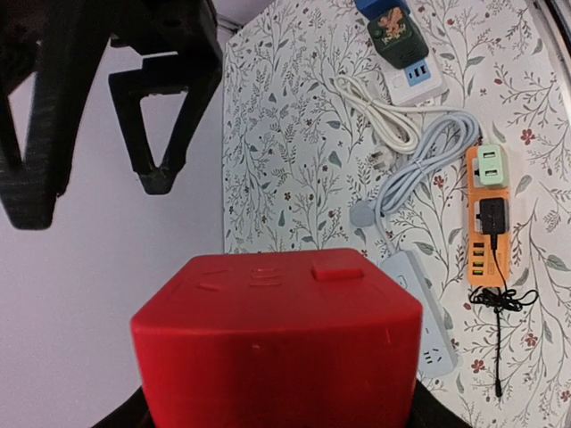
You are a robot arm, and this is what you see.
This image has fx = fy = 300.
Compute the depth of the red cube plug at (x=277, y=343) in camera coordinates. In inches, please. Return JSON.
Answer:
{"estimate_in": 2.0}
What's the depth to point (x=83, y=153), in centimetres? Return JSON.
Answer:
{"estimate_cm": 53.0}
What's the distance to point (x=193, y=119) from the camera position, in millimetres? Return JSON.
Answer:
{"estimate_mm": 157}
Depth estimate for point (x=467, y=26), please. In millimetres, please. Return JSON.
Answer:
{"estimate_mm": 314}
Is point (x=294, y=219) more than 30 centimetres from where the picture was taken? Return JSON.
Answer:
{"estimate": true}
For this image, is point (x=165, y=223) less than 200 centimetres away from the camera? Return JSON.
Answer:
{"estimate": true}
